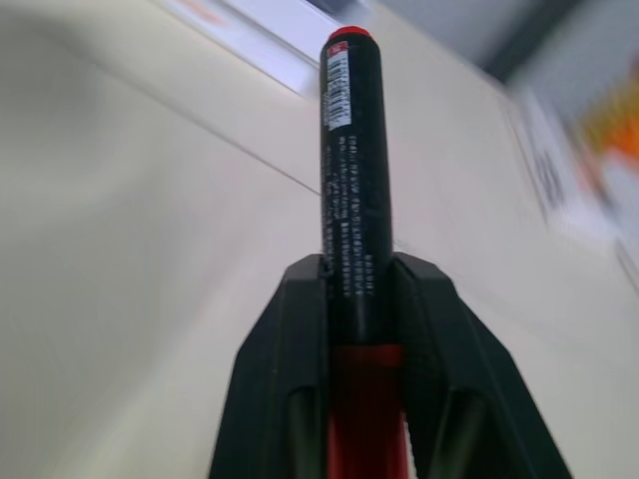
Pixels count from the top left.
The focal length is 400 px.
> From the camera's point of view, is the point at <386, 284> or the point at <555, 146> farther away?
The point at <555, 146>
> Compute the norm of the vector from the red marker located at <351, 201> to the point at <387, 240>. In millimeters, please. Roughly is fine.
12 mm
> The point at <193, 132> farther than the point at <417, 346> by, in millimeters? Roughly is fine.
149 mm
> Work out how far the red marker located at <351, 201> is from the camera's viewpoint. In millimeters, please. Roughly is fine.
90 mm
